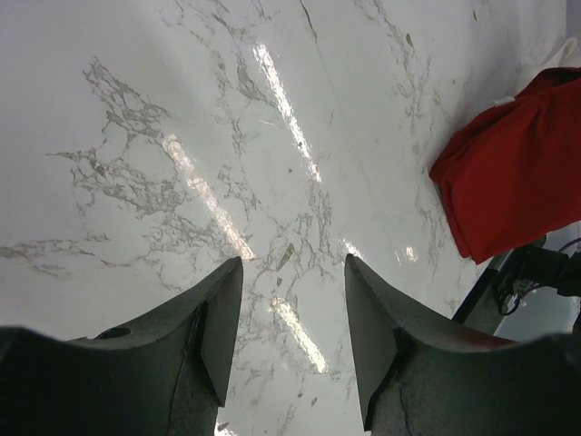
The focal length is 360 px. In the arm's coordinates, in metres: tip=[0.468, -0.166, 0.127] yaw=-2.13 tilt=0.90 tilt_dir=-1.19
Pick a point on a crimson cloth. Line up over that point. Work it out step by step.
Crimson cloth: pixel (507, 173)
Going straight down, the gripper lands at: (192, 220)
Gap right in the picture ≈ 0.368 m
Gap up in the picture ≈ 0.019 m
Picture right, in the arm's axes = (cos(yaw), sin(yaw)) = (cos(-2.13), sin(-2.13)) = (-0.531, -0.848)
Picture up, in the arm's axes = (-sin(yaw), cos(yaw)) = (0.848, -0.531)
Move = gap right · picture right + gap up · picture up = 0.368 · (-0.531, -0.848) + 0.019 · (0.848, -0.531) = (-0.179, -0.322) m
Goal = tip + move = (0.468, -0.166) + (-0.179, -0.322) = (0.289, -0.488) m
Distance to move = √((-0.179)² + (-0.322)²) = 0.368 m
Lined up before moving (within 0.02 m)? 0.368 ≥ 0.02, so no
